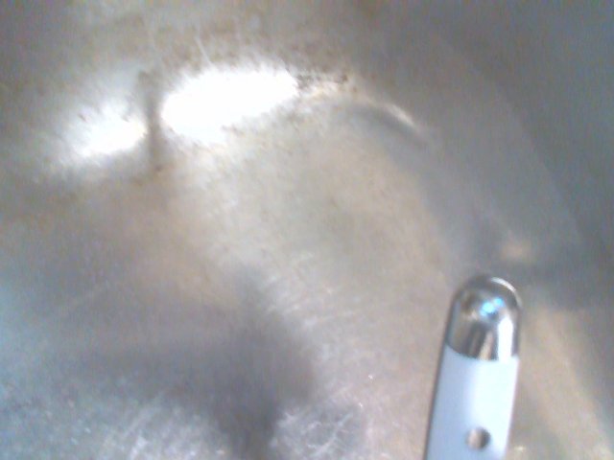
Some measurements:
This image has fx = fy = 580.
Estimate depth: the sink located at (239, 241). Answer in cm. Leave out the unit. 14.8
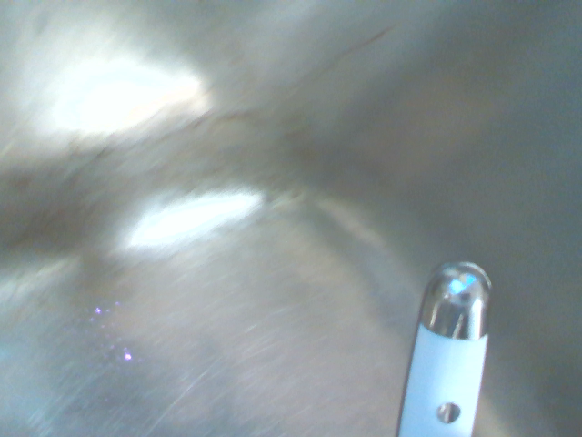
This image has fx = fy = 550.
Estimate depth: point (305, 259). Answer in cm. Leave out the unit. 23.2
